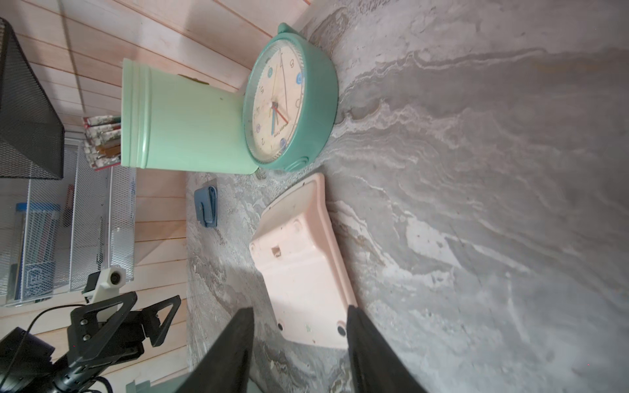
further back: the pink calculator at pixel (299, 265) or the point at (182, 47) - the point at (182, 47)
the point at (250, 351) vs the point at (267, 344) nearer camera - the point at (250, 351)
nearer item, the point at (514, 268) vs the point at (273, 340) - the point at (514, 268)
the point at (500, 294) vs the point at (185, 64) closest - the point at (500, 294)
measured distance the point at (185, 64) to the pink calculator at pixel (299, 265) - 38.9 centimetres
